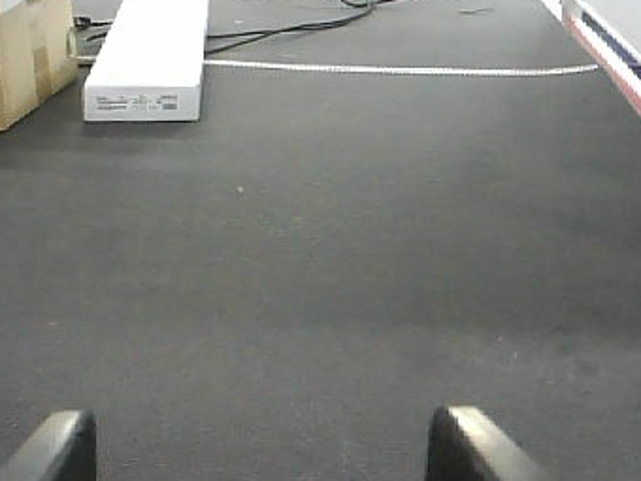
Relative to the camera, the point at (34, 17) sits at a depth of 112 centimetres.
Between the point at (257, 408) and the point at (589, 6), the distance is 127 centimetres.
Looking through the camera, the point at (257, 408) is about 59 centimetres away.
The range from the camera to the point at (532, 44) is 149 centimetres.
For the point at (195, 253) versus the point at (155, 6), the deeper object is the point at (155, 6).
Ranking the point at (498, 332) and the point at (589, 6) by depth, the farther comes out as the point at (589, 6).
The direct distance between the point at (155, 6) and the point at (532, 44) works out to 59 centimetres.
